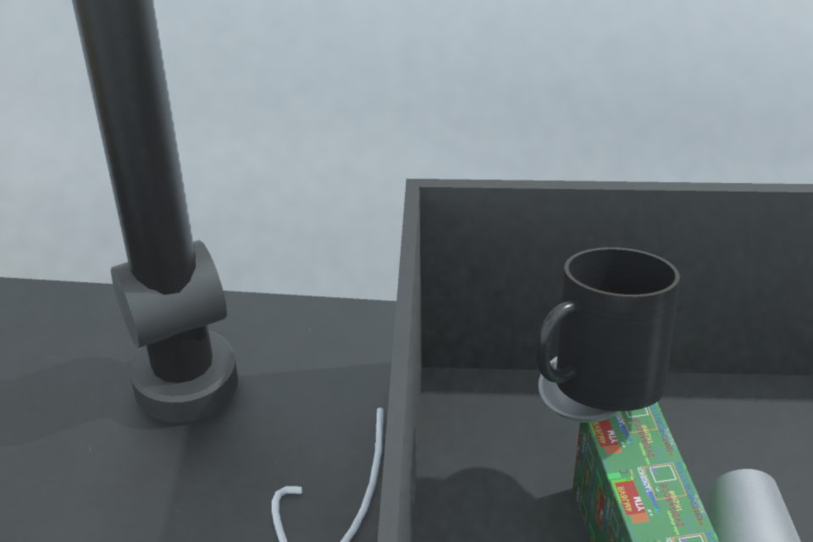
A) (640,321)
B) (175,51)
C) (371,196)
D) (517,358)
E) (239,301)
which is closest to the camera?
(640,321)

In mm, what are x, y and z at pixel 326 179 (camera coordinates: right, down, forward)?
(-99, -114, 1501)

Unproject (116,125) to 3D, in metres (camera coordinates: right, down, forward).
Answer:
(-0.222, -0.111, 0.931)

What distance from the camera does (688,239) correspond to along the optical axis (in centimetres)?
105.5

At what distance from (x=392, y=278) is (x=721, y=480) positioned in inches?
27.05

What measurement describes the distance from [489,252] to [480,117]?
380mm

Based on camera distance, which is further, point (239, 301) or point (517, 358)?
point (239, 301)

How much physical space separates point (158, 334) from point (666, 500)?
1.483 ft

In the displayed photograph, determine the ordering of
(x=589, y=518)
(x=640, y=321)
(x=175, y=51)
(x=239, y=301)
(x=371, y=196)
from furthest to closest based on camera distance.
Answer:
(x=371, y=196) > (x=175, y=51) > (x=239, y=301) > (x=589, y=518) > (x=640, y=321)

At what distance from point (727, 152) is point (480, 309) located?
0.456 m

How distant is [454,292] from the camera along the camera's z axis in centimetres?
110.8

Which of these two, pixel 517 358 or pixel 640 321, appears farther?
pixel 517 358

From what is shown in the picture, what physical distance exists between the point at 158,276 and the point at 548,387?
341 millimetres

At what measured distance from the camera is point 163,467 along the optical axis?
108.7cm

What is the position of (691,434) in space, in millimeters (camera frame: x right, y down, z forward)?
(259, 148, 1102)

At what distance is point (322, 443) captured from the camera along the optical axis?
110.6 centimetres

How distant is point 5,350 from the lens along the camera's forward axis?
120.5 centimetres

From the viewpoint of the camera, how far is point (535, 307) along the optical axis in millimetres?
1115

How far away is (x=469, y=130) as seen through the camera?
143.2 cm

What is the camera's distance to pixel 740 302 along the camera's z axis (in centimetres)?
110.0

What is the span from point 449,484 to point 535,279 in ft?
0.650

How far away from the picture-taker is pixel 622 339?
35.30 inches

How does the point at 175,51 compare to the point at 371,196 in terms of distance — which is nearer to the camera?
the point at 175,51
